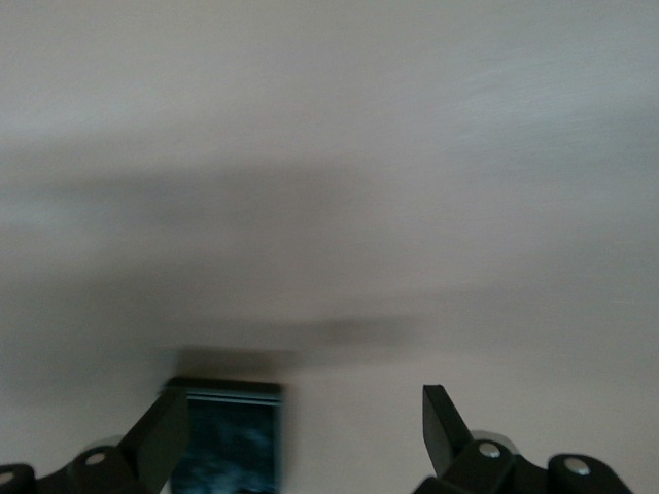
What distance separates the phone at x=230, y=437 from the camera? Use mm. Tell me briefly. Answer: Along the camera's viewing axis, the phone at x=230, y=437 is 231mm out.
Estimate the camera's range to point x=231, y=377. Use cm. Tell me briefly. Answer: Point x=231, y=377 has a depth from the camera of 23.8cm.
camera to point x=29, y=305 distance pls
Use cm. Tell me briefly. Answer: Relative to the camera, point x=29, y=305 sits at a depth of 23.7cm.
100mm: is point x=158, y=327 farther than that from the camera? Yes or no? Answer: yes
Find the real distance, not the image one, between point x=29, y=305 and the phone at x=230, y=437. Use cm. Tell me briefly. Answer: The Euclidean distance from point x=29, y=305 to the phone at x=230, y=437 measures 14.5cm.
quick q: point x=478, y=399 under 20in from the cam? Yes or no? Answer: yes
